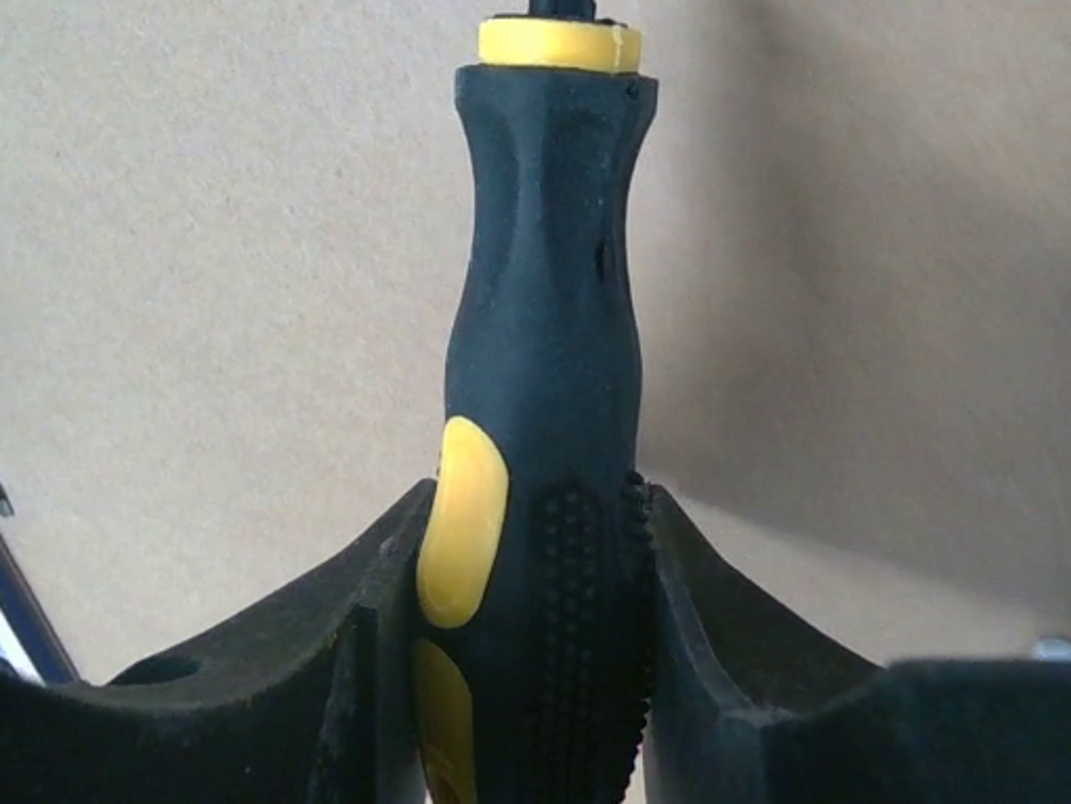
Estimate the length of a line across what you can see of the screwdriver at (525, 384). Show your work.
Real span ≈ 2.2 cm
Edge pixels: (446, 384), (639, 385)
Span in the image = sqrt((639 - 446)^2 + (385 - 384)^2) = 193 px
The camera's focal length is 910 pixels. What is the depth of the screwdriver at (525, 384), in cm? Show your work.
Distance = focal length * real span / span in the image = 910 * 2.2 / 193 = 10.4 cm
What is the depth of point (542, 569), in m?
0.101
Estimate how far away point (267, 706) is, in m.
0.061
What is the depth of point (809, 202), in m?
0.128
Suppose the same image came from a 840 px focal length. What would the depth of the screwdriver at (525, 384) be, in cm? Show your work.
Distance = focal length * real span / span in the image = 840 * 2.2 / 193 = 9.6 cm
